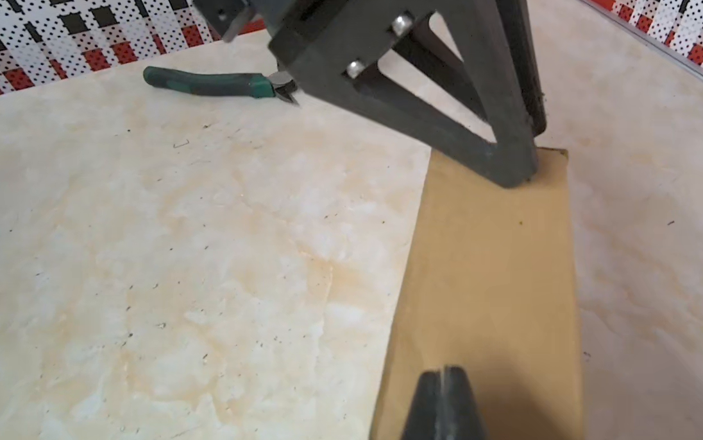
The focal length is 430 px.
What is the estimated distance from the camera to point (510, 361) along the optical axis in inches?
4.22

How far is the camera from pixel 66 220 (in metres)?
0.392

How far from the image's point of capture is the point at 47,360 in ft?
1.054

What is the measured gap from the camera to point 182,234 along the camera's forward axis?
1.193 ft

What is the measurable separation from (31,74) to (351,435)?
556mm

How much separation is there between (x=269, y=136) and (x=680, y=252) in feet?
1.156

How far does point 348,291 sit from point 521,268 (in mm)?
196

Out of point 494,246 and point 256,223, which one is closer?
point 494,246

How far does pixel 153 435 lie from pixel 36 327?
0.388ft

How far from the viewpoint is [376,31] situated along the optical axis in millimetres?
118

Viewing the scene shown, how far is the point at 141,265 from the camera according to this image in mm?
352

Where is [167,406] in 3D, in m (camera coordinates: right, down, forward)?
(-0.099, 0.096, 0.288)

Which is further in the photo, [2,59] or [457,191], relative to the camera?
[2,59]

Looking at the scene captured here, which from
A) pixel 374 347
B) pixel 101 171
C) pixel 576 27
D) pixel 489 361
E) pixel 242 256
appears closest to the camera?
pixel 489 361

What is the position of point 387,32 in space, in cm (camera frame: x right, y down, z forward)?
(1.0, -5.0, 11.8)

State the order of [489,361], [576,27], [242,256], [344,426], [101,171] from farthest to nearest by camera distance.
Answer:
[576,27]
[101,171]
[242,256]
[344,426]
[489,361]

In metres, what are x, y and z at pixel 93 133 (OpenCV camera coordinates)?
(-0.236, -0.081, 0.456)

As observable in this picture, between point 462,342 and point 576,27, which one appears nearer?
point 462,342

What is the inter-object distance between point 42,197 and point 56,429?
19.5 centimetres

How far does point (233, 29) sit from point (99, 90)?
0.445m

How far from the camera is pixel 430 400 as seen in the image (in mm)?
82

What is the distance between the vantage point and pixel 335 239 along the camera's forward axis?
33.5cm

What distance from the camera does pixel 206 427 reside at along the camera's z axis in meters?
0.276
